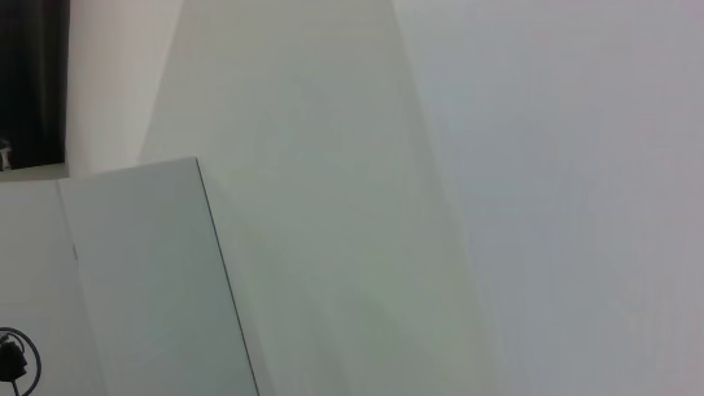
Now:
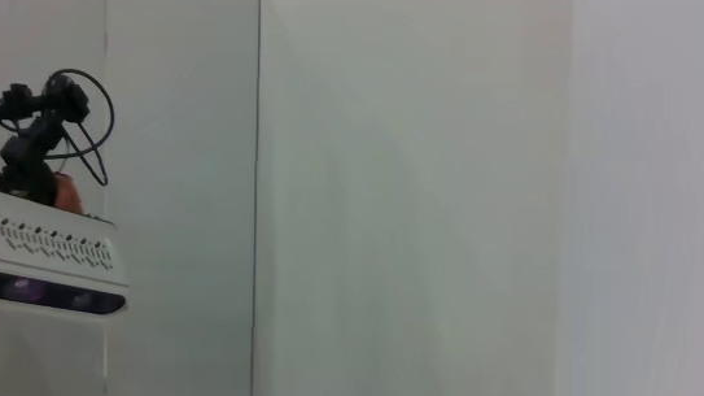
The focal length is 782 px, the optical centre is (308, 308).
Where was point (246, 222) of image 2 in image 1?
[246, 376]
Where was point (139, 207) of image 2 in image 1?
[145, 392]
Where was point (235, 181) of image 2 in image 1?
[225, 342]
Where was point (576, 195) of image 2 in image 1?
[497, 308]
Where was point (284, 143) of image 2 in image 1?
[259, 299]
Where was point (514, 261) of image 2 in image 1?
[476, 365]
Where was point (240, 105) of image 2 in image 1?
[212, 275]
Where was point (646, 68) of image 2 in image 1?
[512, 197]
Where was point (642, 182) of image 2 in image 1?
[540, 289]
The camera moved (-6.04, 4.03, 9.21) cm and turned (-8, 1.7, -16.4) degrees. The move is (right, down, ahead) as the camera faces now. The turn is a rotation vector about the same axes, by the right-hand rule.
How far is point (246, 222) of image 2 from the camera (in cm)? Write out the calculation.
Match in image 1: (246, 376)
Lens distortion: small
Corrected for the turn = (246, 376) rotated by (8, -1.7, 16.4) degrees = (222, 244)
Parallax in x = 222 - 246 = -24 px
Pixels from centre = 222 - 308 = -86 px
Depth = (focal length * move right - pixels from centre * move ahead) / parallax = (782 * (-6.04) - (-86) * 9.21) / (-24) = (-4723.28 - (-792.06)) / (-24) = -3931.22 / (-24) = 163.8 cm
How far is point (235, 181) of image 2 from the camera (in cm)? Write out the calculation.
Match in image 1: (225, 342)
Lens distortion: small
Corrected for the turn = (225, 342) rotated by (8, -1.7, 16.4) degrees = (211, 206)
Parallax in y = 206 - 181 = 25 px
Pixels from centre = 206 - 308 = -102 px
Depth = (focal length * move down - pixels from centre * move ahead) / parallax = (782 * 4.03 - (-102) * 9.21) / 25 = (3151.46 - (-939.42)) / 25 = 4090.88 / 25 = 163.6 cm
